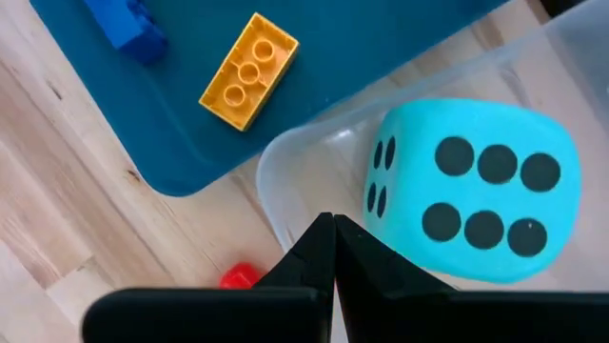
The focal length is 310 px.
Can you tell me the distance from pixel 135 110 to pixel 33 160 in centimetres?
10.5

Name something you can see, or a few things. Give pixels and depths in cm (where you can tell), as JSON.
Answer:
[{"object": "clear tray", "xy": [304, 156]}, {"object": "cyan die", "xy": [476, 193], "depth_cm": 13.3}, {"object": "orange brick", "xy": [248, 70], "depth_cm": 18.9}]

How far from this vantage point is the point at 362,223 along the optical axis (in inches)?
8.77

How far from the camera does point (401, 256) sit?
73 millimetres

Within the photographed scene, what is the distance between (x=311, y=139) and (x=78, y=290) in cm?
19.9

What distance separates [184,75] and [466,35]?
0.198 metres

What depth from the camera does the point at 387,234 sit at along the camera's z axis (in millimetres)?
145

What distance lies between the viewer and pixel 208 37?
0.210 m

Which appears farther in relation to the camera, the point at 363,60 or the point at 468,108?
the point at 363,60

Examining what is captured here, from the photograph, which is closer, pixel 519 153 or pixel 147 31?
pixel 519 153

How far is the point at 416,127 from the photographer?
0.463 ft

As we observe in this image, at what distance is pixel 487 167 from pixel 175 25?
0.682 feet

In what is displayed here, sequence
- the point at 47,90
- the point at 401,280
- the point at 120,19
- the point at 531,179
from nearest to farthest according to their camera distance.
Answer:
the point at 401,280 → the point at 531,179 → the point at 120,19 → the point at 47,90

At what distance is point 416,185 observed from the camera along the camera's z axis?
13.5 cm

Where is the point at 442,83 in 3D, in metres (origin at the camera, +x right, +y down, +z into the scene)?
(0.097, -0.063, 0.216)

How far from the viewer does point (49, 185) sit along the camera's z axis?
215 millimetres

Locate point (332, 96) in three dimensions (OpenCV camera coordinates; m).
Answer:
(0.019, -0.052, 0.213)

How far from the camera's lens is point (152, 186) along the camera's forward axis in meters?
0.149
